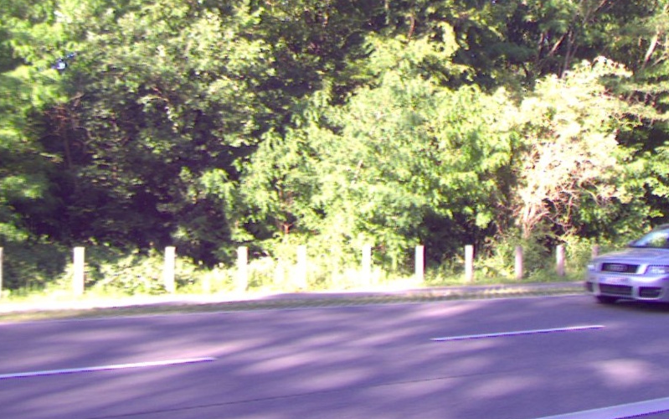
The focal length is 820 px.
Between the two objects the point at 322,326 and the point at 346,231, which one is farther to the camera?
the point at 346,231

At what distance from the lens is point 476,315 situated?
11.4 m

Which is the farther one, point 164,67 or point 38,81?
point 164,67

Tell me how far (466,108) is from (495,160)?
8.39 ft

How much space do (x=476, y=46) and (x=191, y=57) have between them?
432 inches

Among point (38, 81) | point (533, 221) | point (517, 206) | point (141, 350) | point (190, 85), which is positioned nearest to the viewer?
point (141, 350)

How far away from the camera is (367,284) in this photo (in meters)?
16.6

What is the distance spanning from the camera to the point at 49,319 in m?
9.61

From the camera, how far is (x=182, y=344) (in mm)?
8189

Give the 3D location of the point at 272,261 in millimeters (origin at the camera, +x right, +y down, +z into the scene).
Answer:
(-1431, 1141, 18542)

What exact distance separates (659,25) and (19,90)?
68.3 feet

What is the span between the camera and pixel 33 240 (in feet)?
56.8

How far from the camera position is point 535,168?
78.8 ft

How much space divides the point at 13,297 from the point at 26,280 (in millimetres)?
2037

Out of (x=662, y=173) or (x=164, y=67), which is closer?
(x=164, y=67)

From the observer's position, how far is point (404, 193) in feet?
61.4

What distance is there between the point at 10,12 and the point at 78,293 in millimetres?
9336

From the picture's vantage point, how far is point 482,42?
30906 mm

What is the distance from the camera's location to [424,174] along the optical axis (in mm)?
22946

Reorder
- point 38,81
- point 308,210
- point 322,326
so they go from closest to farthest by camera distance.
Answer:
point 322,326, point 38,81, point 308,210

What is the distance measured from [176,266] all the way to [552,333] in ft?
29.3

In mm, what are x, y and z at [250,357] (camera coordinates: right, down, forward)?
(-810, 1351, 7803)

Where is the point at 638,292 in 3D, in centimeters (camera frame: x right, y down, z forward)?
(524, 140, 1528)
